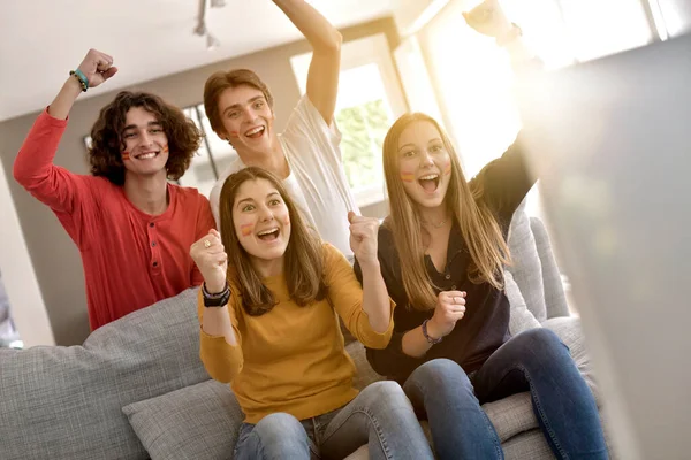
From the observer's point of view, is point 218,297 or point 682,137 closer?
point 682,137

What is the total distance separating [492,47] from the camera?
10.5 ft

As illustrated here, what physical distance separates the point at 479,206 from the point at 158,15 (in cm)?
207

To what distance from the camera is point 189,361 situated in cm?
141

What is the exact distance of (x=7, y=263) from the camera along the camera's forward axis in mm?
3695

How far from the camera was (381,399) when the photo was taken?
102 centimetres

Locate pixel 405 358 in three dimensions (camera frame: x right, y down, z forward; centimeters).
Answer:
(10, 22, 121)

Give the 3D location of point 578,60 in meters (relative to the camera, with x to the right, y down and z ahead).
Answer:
(0.08, -0.06, 0.25)

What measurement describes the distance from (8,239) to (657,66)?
3.96 m

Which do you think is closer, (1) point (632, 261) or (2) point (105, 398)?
(1) point (632, 261)

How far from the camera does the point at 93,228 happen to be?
57.3 inches

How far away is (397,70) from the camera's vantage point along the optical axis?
4281mm

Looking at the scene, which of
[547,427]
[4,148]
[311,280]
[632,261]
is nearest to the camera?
[632,261]

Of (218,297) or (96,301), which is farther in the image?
(96,301)

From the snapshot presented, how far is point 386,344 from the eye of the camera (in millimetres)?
1149

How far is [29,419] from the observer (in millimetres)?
1295

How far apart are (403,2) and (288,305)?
12.1ft

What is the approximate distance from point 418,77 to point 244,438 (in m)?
3.28

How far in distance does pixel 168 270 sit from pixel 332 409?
0.54 meters

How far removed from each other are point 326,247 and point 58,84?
101 inches

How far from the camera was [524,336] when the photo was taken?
1099 mm

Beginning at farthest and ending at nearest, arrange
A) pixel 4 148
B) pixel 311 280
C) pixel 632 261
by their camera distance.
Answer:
1. pixel 4 148
2. pixel 311 280
3. pixel 632 261

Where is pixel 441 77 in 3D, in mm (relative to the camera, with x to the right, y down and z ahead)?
(546, -866, 3967)
